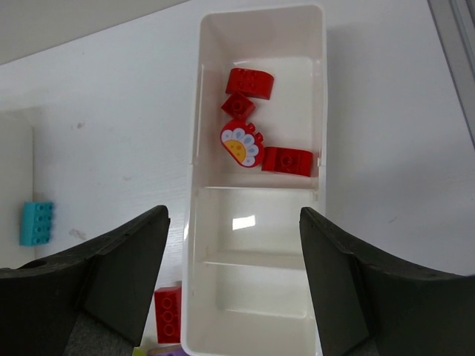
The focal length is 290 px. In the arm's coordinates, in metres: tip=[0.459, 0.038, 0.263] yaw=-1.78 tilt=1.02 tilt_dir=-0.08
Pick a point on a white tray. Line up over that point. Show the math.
White tray: at (195, 111)
Going straight down, the gripper lands at: (278, 214)
Offset right in the image: about -0.080 m
Offset up in the image: about 0.112 m
Image right, in the arm's axes = (cos(yaw), sin(yaw)) = (cos(-1.78), sin(-1.78)) = (-0.208, -0.978)
Image up, in the arm's axes = (-sin(yaw), cos(yaw)) = (0.978, -0.208)
Move = offset right * image right + offset up * image up = -0.080 * (-0.208, -0.978) + 0.112 * (0.978, -0.208) = (0.126, 0.055) m
Target = tip + move = (0.459, 0.038) + (0.126, 0.055) = (0.585, 0.093) m
Length of the move = sqrt(0.126^2 + 0.055^2) = 0.137 m
Lined up already (within 0.02 m)? 0.137 >= 0.02, so no
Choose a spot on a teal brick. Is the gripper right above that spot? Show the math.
Teal brick: at (35, 222)
Going straight down, the gripper lands at: (278, 214)
Offset right in the image: about -0.351 m
Offset up in the image: about -0.015 m
Image right, in the arm's axes = (cos(yaw), sin(yaw)) = (cos(-1.78), sin(-1.78)) = (-0.208, -0.978)
Image up, in the arm's axes = (-sin(yaw), cos(yaw)) = (0.978, -0.208)
Move = offset right * image right + offset up * image up = -0.351 * (-0.208, -0.978) + (-0.015) * (0.978, -0.208) = (0.058, 0.346) m
Target = tip + move = (0.459, 0.038) + (0.058, 0.346) = (0.517, 0.384) m
Length of the move = sqrt(0.058^2 + 0.346^2) = 0.351 m
Lined up (within 0.02 m)? 0.351 >= 0.02, so no
